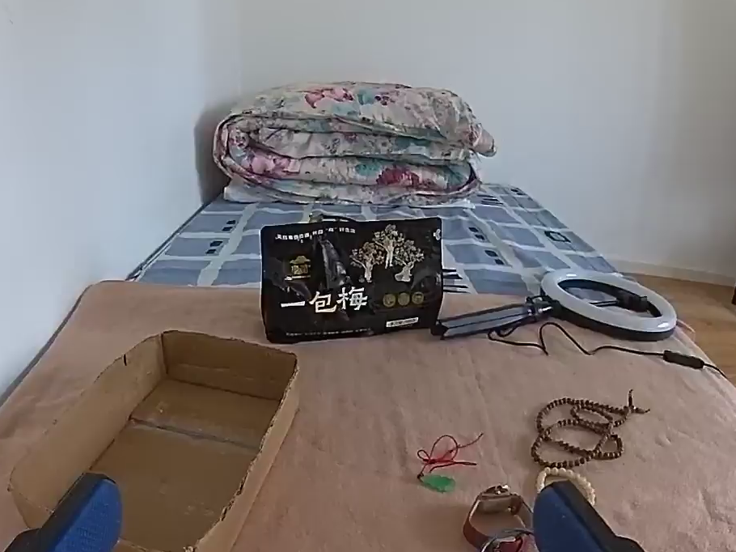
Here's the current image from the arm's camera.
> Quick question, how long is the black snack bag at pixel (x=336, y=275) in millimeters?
about 235 mm
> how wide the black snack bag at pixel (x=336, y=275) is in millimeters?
about 149 mm
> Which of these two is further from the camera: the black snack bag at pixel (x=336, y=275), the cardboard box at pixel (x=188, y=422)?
the black snack bag
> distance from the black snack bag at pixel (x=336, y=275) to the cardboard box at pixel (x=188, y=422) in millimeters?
about 260 mm
